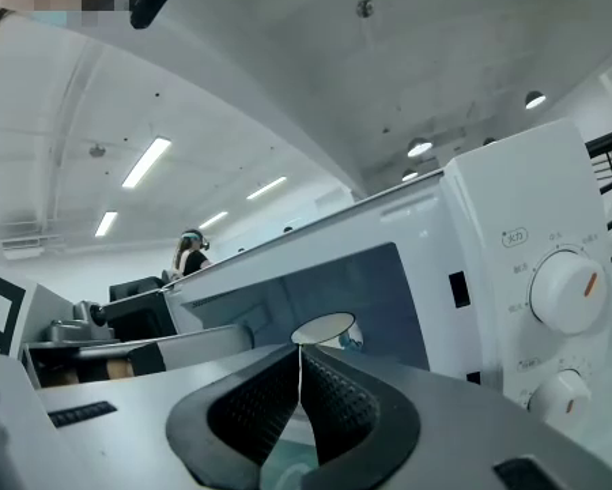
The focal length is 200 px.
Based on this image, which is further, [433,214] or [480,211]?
[433,214]

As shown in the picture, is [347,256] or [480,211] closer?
[480,211]

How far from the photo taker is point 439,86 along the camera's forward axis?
2923 millimetres

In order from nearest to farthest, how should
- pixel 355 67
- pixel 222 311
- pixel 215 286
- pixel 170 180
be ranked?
pixel 215 286, pixel 222 311, pixel 355 67, pixel 170 180

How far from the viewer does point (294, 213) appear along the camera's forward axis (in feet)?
17.677

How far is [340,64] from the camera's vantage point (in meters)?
2.357

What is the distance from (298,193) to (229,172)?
1.852m

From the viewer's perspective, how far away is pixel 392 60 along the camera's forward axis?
2.355 m

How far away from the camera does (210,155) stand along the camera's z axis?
370.9 centimetres

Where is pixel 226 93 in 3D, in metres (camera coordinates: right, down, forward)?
(-0.528, -0.997, 1.120)

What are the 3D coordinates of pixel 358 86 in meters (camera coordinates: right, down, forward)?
(0.860, -2.609, 2.820)

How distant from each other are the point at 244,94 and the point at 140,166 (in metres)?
2.046

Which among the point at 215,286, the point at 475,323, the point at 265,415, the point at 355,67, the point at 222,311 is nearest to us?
the point at 265,415

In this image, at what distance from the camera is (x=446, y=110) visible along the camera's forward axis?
12.059 ft

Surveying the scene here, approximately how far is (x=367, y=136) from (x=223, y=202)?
4.176 m

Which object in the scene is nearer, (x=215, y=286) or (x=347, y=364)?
(x=347, y=364)

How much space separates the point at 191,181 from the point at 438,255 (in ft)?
16.805

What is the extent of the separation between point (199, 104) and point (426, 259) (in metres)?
3.551

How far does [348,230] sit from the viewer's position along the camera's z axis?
139mm

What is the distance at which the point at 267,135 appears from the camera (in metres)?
3.760

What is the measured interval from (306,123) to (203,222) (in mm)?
4710

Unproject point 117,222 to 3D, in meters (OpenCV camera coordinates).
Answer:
(-4.673, -0.530, 4.049)

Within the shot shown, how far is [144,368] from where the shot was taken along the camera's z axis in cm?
7.3
